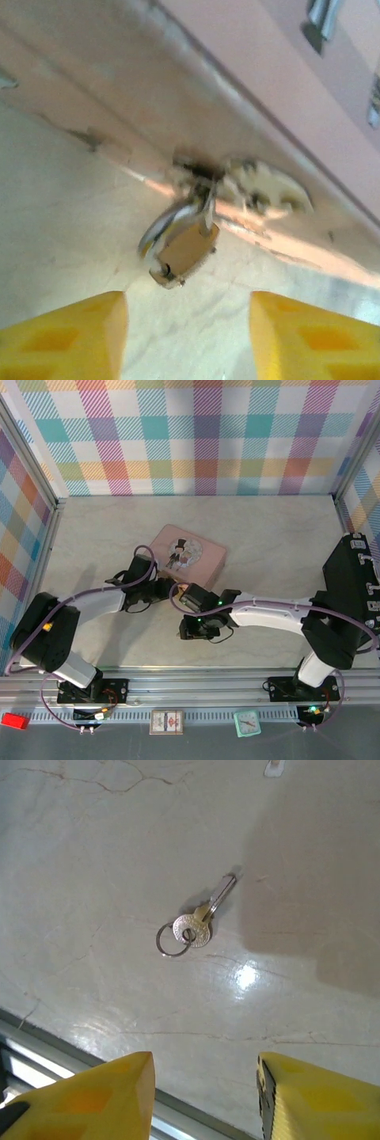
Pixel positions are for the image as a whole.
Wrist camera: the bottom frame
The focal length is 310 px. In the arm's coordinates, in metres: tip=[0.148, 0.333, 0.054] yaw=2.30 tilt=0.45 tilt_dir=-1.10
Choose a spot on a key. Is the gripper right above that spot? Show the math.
Key: at (205, 910)
Going straight down, the gripper lands at: (248, 1003)
Offset right in the image ≈ -0.018 m
Offset up in the image ≈ 0.039 m
Image right, in the arm's axes = (cos(yaw), sin(yaw)) = (cos(2.30), sin(2.30)) = (-0.666, 0.746)
Image up, in the arm's axes = (-sin(yaw), cos(yaw)) = (-0.746, -0.666)
Move = offset right × image right + offset up × image up = -0.018 × (-0.666, 0.746) + 0.039 × (-0.746, -0.666) = (-0.017, -0.039) m
Goal = tip + move = (0.148, 0.333) + (-0.017, -0.039) = (0.131, 0.294) m
Length of the move = √((-0.017)² + (-0.039)²) = 0.043 m
Lined up (within 0.02 m)? 0.043 ≥ 0.02, so no
